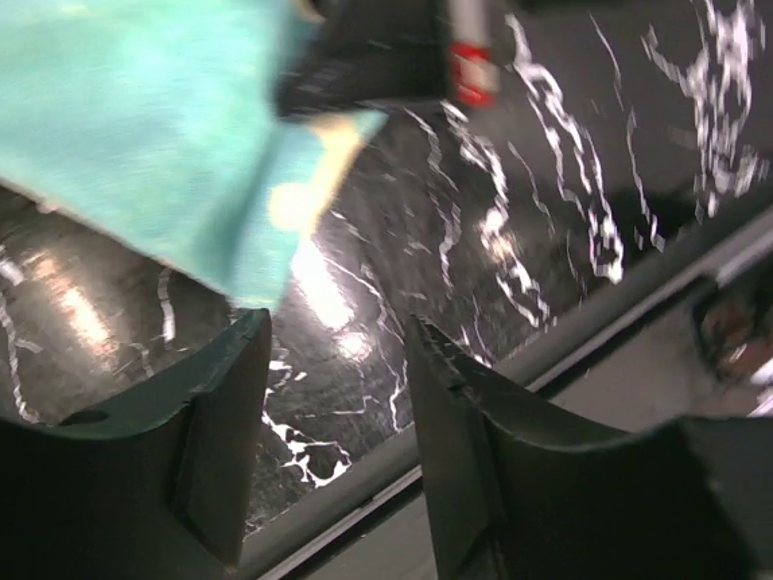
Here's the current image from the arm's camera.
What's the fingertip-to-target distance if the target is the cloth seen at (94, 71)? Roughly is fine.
14 cm.
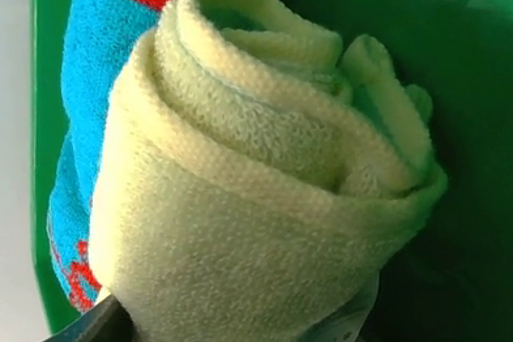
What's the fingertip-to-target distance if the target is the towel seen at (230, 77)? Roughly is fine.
8 cm.
